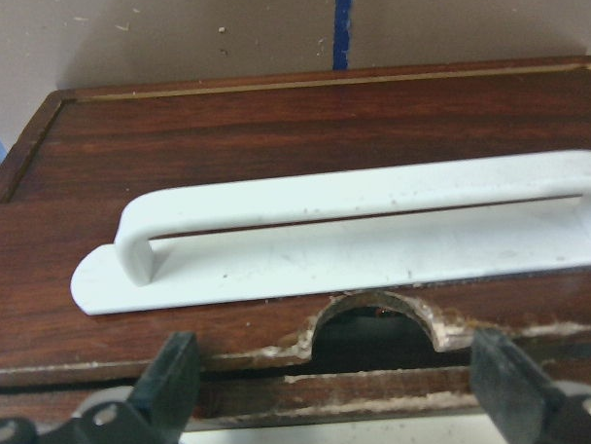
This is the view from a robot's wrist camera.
In terms of distance from the camera, does pixel x=504, y=295 exceed pixel x=174, y=43? Return a boolean. -> False
camera to pixel x=518, y=194 distance pls -> Approximately 14.3 cm
Not the pixel distance, the real one: how far is pixel x=504, y=295 from pixel x=520, y=236? -> Approximately 2.6 cm
For this image, determine the depth of pixel x=586, y=417. -> Approximately 9.1 cm
Depth reading at pixel x=403, y=60? -> Approximately 28.5 cm
Find the distance between pixel x=551, y=46 and the camera. -> Approximately 28.2 cm
Would you say pixel x=520, y=236 sits under 7 cm away from the camera? Return a boolean. -> False
